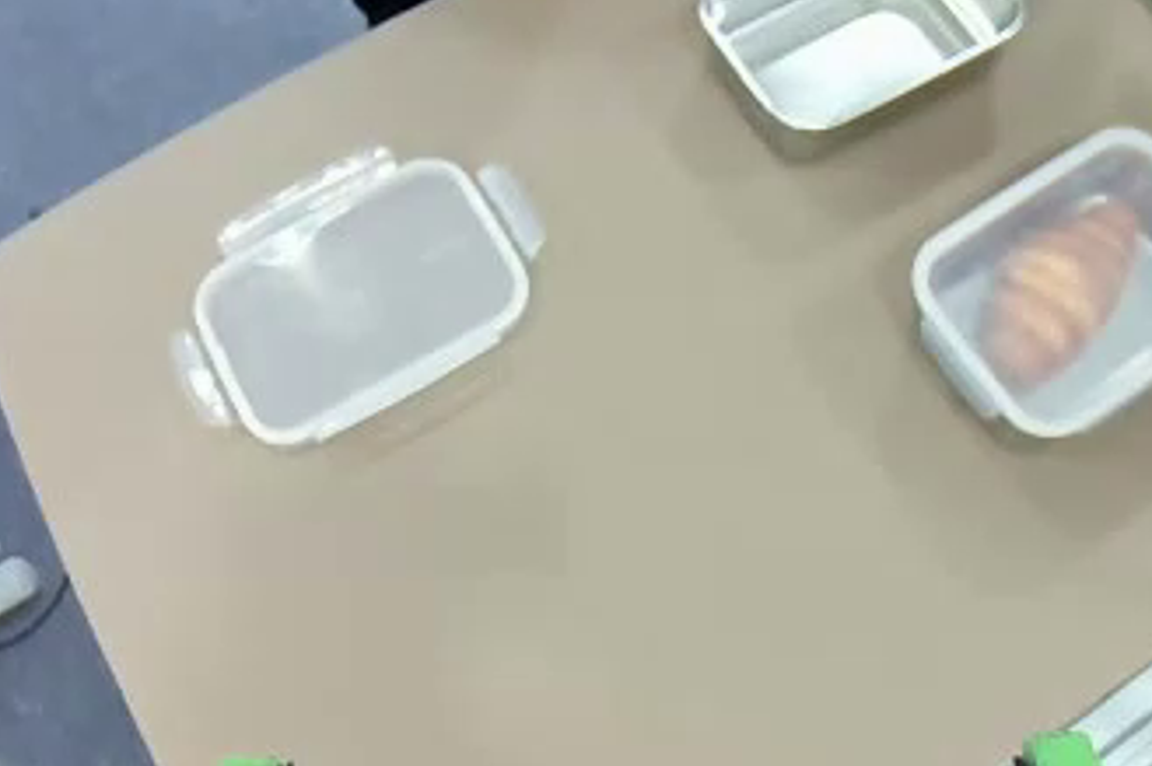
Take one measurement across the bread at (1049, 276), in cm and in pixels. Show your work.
True size ≈ 6.7 cm
Edge pixels: (1018, 245), (1099, 327)
Size in the image = √((1099 - 1018)² + (327 - 245)²) = 115 px
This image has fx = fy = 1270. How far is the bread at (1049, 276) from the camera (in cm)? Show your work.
Depth = focal length · true size / size in the image = 1270 · 6.7 / 115 = 74.0 cm
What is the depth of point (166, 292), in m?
0.744
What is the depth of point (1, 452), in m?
1.629
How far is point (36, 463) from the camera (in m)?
0.711
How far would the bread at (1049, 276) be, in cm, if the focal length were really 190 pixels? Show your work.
Depth = focal length · true size / size in the image = 190 · 6.7 / 115 = 11.1 cm
